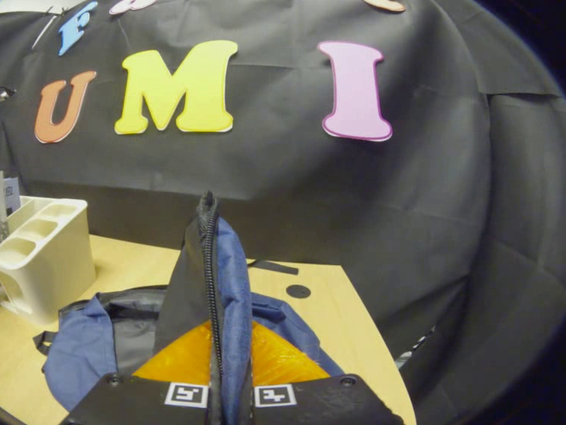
Tell me the distance from the viewpoint to the organiser at x=48, y=259. (in cm) Reply in plain English. The camera sees the organiser at x=48, y=259 at a depth of 24.1 cm.
Depth to the surface at x=127, y=260, please. (in cm) Reply in plain English. From the viewpoint of this photo, the surface at x=127, y=260 is 51.9 cm away.
am i right that the surface at x=214, y=60 is further from camera than the surface at x=432, y=273 No
